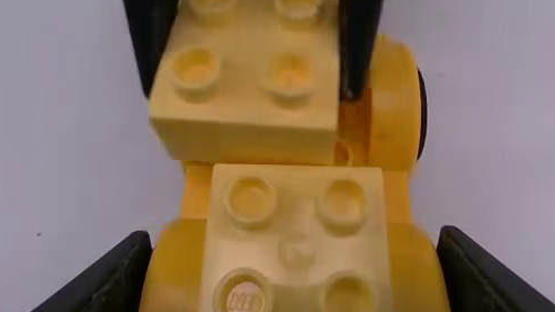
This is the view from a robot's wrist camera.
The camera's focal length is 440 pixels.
As seen by the hand camera, should the hand move up or down to line up on the block at pixel (x=244, y=92)?
Up.
How far off is the block at pixel (x=244, y=92) from whoever took this picture? Give it in centimetres. A rough figure will do.
Approx. 8cm.
How much lateral travel brings the tool tip in line with the block at pixel (x=244, y=92)? Give it in centimetres. A rough figure will do.
1cm left.
